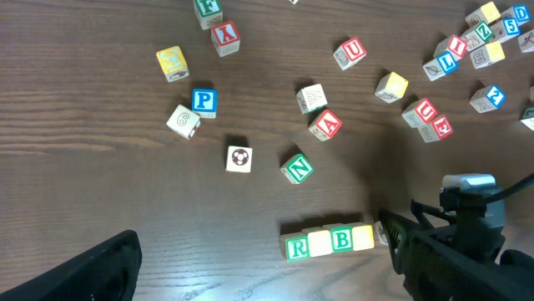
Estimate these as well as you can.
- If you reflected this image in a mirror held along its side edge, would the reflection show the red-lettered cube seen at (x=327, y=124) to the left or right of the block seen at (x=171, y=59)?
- left
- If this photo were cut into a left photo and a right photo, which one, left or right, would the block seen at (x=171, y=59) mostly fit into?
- left
